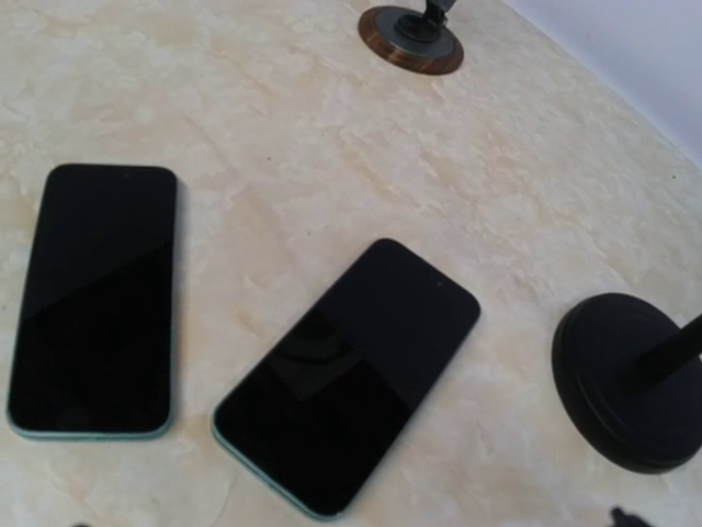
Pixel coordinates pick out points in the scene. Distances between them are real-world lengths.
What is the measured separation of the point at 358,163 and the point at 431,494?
20.4cm

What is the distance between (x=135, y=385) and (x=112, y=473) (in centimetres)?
3.8

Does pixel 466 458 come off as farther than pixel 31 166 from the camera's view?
No

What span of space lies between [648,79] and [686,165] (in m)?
0.106

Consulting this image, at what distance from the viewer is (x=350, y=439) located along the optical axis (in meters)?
0.239

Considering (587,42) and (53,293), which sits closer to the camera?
(53,293)

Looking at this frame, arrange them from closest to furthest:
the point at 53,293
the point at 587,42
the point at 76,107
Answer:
the point at 53,293, the point at 76,107, the point at 587,42

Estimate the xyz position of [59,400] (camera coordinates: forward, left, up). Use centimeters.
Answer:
(21.4, 11.9, -5.7)

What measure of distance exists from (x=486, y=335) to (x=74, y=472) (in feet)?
0.708

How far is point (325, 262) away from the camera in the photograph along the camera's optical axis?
300 mm

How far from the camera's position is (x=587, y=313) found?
1.028 ft

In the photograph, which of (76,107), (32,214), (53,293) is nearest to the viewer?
(53,293)

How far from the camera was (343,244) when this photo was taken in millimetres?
311

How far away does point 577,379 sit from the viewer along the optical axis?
28.6 cm

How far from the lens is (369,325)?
0.906 feet

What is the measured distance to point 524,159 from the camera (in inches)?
15.93

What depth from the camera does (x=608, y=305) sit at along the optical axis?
32.0 cm

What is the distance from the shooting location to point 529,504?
0.823 ft

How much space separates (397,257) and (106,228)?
15.3 cm

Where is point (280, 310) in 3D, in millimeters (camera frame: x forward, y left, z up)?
(277, 32, -23)

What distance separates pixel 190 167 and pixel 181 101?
5.8 centimetres

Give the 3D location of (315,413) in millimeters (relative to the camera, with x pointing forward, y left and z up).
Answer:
(243, 13, -66)

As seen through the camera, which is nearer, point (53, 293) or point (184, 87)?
point (53, 293)
